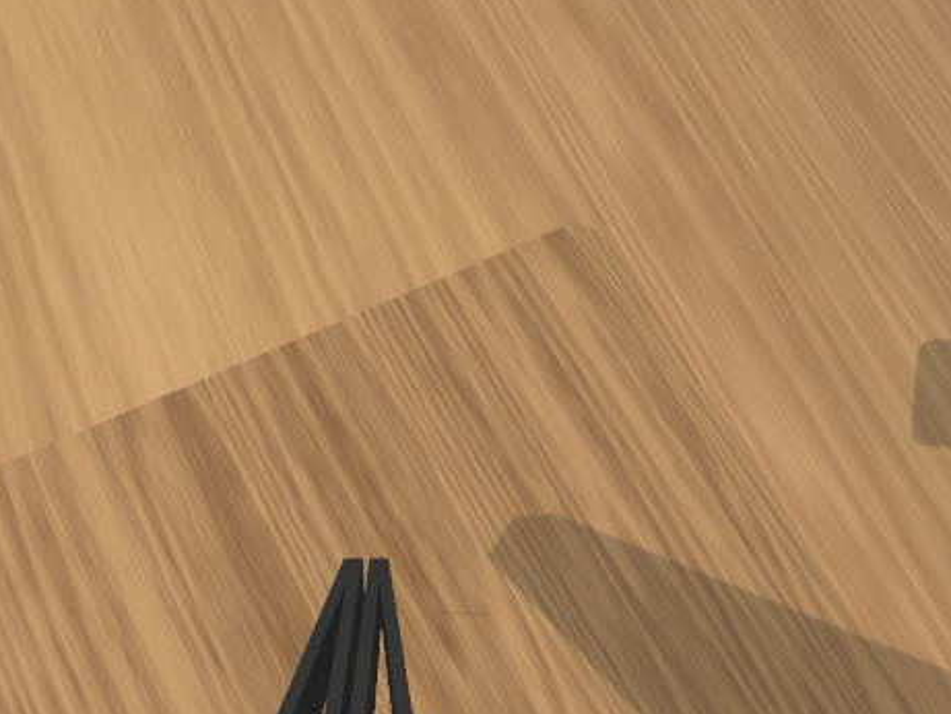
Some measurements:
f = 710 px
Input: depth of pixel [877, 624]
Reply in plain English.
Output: Approximately 15.7 centimetres.
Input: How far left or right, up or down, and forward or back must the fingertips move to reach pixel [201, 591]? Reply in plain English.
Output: The move is 2.9 centimetres to the left, 1.2 centimetres down and 1.2 centimetres forward.
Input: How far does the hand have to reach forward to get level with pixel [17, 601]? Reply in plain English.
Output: Around 0.6 centimetres to go.
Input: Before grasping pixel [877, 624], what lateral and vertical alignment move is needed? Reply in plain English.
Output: Shift 10.7 centimetres to the right and 4.5 centimetres down.
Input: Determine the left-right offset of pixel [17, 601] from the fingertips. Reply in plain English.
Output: About 5.5 centimetres to the left.
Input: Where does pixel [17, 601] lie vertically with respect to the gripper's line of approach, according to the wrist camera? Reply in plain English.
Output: 0.8 centimetres down relative to the gripper axis.
